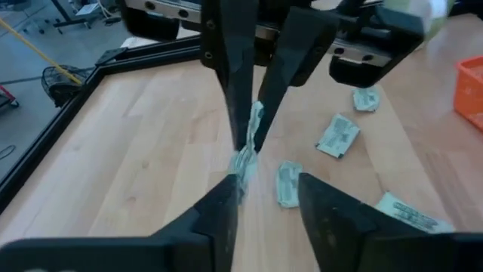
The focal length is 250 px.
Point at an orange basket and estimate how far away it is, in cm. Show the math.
Position in the image: (469, 95)
Edges: (468, 59), (468, 119)
Size in pixels = 119 - 59 = 60 px
Real size ≈ 6.6 cm
Distance from the camera = focal length · real size / size in pixels = 250 · 6.6 / 60 = 27.5 cm
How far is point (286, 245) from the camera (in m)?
0.232
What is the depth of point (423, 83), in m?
0.330
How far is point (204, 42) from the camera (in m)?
0.148
